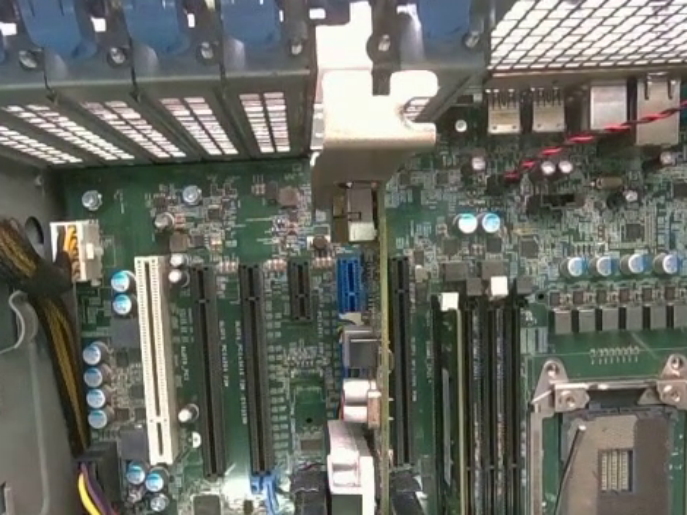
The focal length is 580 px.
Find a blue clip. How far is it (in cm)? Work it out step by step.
Position in the image: (53, 8)
Edges: (25, 27), (85, 5)
Size in pixels = sqrt((85 - 25)**2 + (27 - 5)**2) = 64 px
Real size ~ 1.3 cm
Depth = focal length * real size / size in pixels = 580 * 1.3 / 64 = 11.8 cm
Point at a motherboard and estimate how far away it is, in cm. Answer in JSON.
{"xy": [547, 321], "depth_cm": 24.9}
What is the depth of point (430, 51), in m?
0.134
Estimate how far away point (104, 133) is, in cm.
17.9
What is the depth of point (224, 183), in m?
0.241
